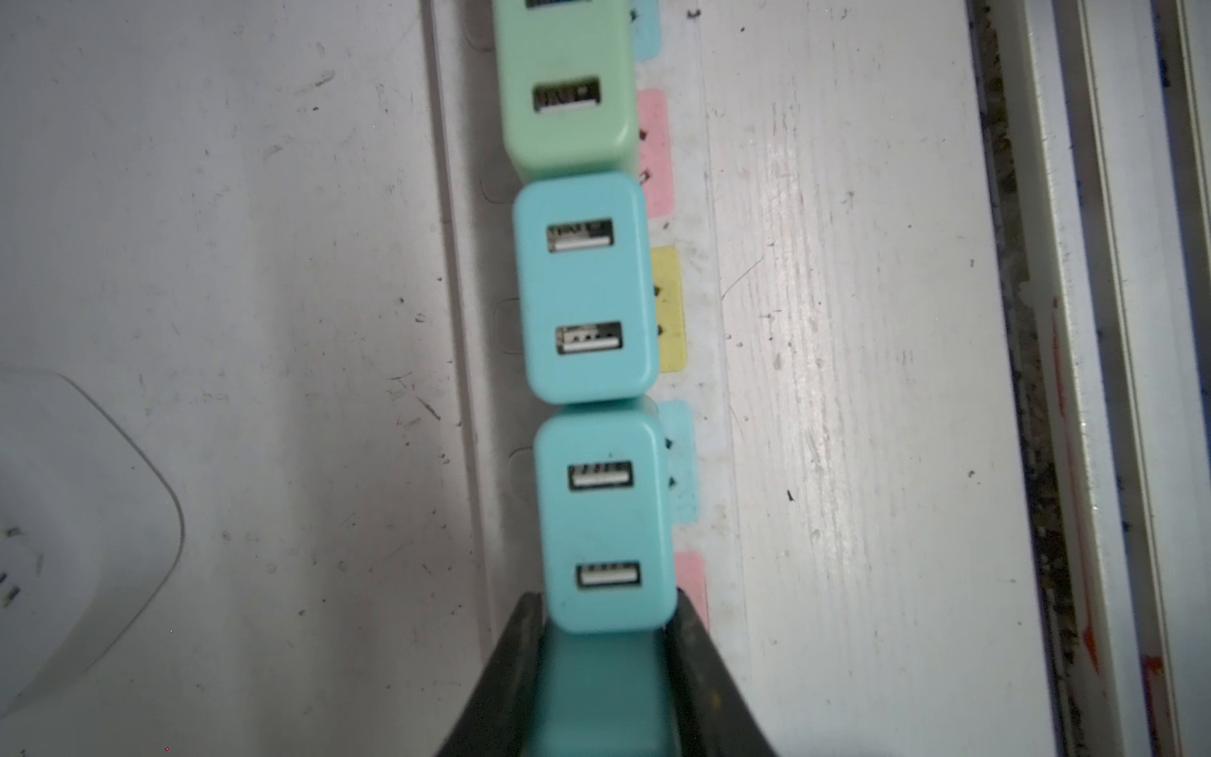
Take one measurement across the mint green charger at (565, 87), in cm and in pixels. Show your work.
Real span ≈ 2.5 cm
Edges: (500, 92), (635, 82)
Apparent span = √((635 - 500)² + (92 - 82)²) = 135 px
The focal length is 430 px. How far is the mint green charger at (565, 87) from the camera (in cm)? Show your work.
Depth = focal length × real span / apparent span = 430 × 2.5 / 135 = 8.0 cm
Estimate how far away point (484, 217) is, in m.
0.126
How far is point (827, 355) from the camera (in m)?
0.151
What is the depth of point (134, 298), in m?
0.167
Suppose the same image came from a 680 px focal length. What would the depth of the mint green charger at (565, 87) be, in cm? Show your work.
Depth = focal length × real span / apparent span = 680 × 2.5 / 135 = 12.6 cm
